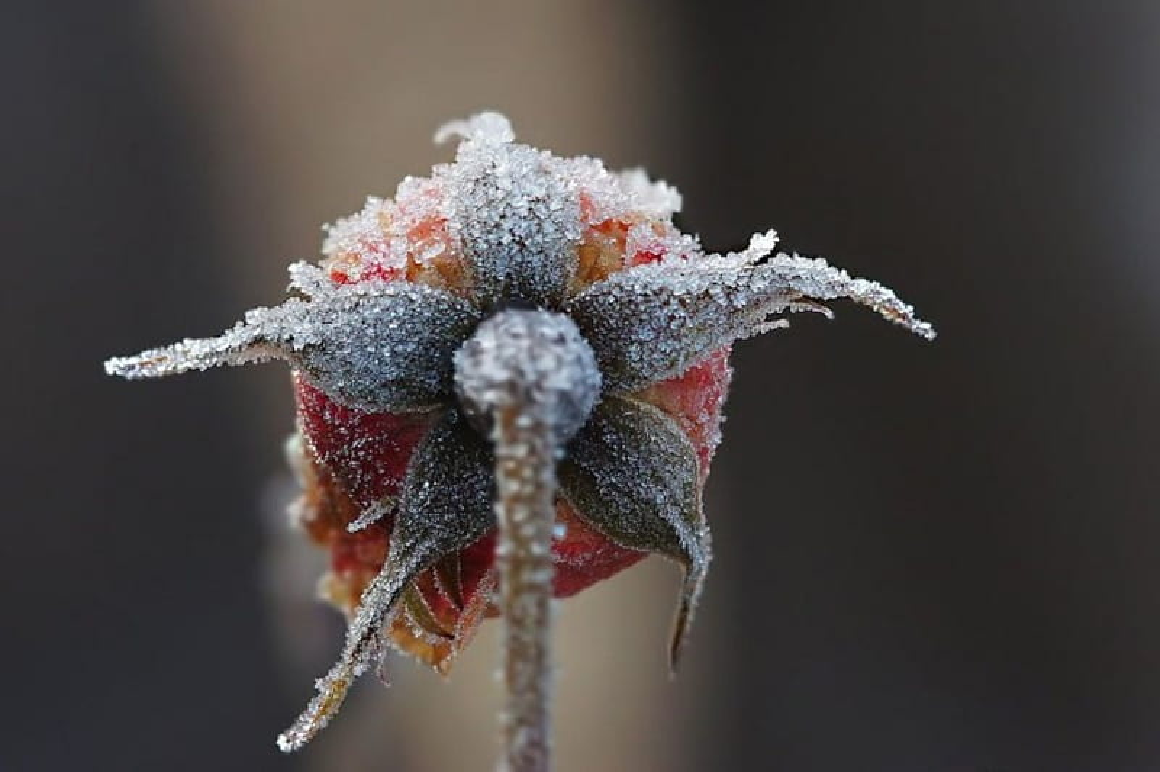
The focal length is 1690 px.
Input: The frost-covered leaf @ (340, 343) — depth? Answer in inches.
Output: ~4.5 inches
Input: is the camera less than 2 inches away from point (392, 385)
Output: Nope
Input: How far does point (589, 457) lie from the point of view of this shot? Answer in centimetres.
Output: ~11.9 centimetres
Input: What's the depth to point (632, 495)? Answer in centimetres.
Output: ~11.9 centimetres
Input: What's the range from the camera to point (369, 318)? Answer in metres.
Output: ~0.116 metres
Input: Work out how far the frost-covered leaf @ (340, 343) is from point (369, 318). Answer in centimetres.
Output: ~0.3 centimetres
